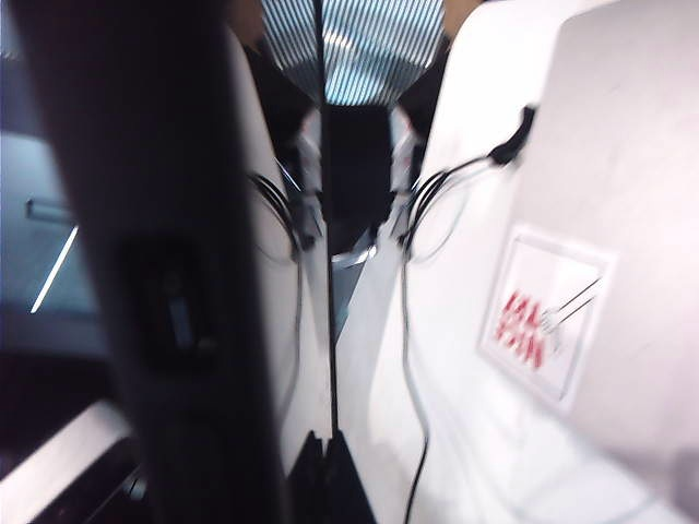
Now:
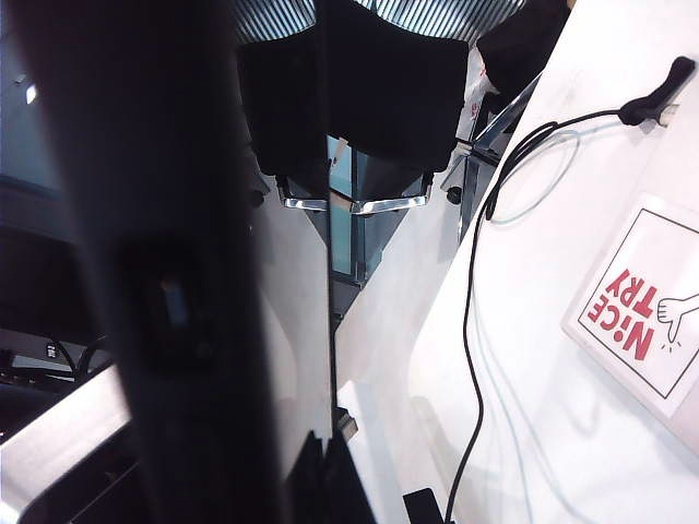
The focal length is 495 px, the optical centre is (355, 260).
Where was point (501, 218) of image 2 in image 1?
[422, 261]
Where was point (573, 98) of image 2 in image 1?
[458, 149]
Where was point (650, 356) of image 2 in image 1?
[543, 365]
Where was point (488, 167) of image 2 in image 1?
hidden
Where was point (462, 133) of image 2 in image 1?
[399, 185]
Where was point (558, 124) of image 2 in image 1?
[447, 172]
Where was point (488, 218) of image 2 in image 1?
[412, 263]
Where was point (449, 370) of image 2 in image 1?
[402, 412]
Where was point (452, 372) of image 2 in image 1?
[405, 413]
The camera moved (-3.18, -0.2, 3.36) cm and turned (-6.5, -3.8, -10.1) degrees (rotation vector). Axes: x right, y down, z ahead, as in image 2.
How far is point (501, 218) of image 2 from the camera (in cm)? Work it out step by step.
Match in image 1: (422, 261)
Lens distortion: small
Without the rotation = (422, 261) rotated by (6.5, 3.8, 10.1) degrees = (460, 219)
Shift in x = 460 - 501 = -41 px
Pixels from centre = 460 - 355 = 105 px
Depth = (focal length × move right - pixels from centre × move ahead) / shift = (495 × (-3.18) - 105 × 3.36) / (-41) = (-1574.1 - 352.8) / (-41) = -1926.9 / (-41) = 47.0 cm
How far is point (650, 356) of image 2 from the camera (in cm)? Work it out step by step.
Match in image 1: (543, 365)
Lens distortion: small
Without the rotation = (543, 365) rotated by (6.5, 3.8, 10.1) degrees = (560, 344)
Shift in x = 560 - 650 = -90 px
Pixels from centre = 560 - 355 = 205 px
Depth = (focal length × move right - pixels from centre × move ahead) / shift = (495 × (-3.18) - 205 × 3.36) / (-90) = (-1574.1 - 688.8) / (-90) = -2262.9 / (-90) = 25.1 cm
